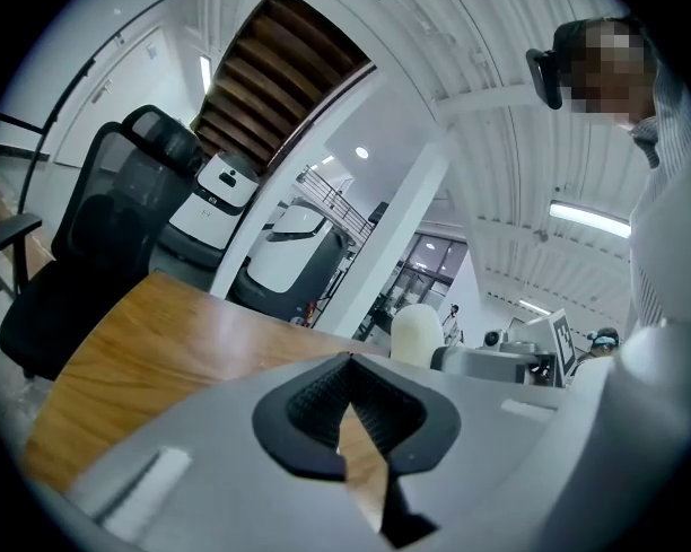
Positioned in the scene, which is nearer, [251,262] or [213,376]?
[213,376]

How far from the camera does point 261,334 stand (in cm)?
40.0

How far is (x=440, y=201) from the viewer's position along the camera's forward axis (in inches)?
212.55

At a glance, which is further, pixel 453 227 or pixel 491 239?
pixel 453 227

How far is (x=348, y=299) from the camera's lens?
4.260 ft

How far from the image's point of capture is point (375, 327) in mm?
1783

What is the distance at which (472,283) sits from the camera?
5223 mm

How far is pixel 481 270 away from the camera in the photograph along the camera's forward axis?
3.375m

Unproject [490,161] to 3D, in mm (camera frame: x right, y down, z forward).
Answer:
(1654, -1299, 1357)

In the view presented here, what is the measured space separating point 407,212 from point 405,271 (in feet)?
22.072

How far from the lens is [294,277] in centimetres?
138.4

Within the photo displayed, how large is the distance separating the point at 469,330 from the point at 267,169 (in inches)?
266.61

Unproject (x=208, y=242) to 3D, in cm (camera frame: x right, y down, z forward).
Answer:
(-126.1, -30.5, 131.1)

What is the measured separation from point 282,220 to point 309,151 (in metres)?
0.621

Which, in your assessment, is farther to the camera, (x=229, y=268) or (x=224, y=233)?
(x=224, y=233)

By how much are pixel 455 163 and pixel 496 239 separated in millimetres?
1892

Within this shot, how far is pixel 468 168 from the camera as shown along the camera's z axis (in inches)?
64.41
